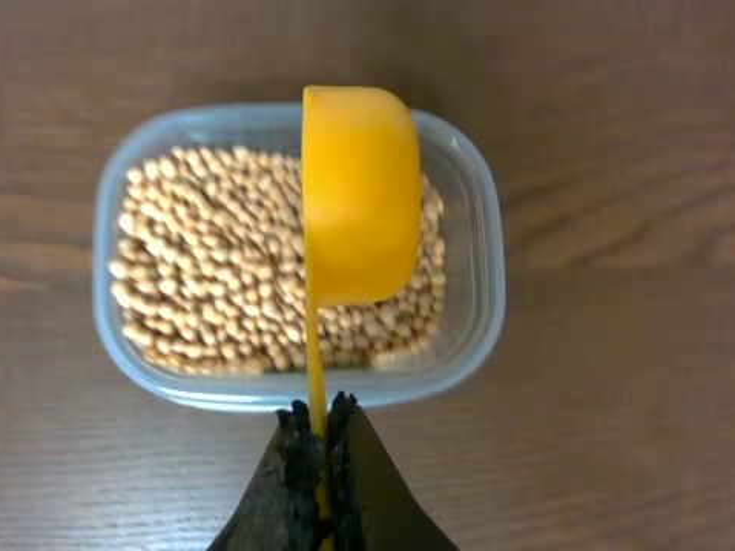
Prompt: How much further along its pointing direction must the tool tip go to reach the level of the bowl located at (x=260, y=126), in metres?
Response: 0.140 metres ahead.

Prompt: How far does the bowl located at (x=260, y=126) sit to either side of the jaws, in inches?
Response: Best guess: 0.8 inches to the left.

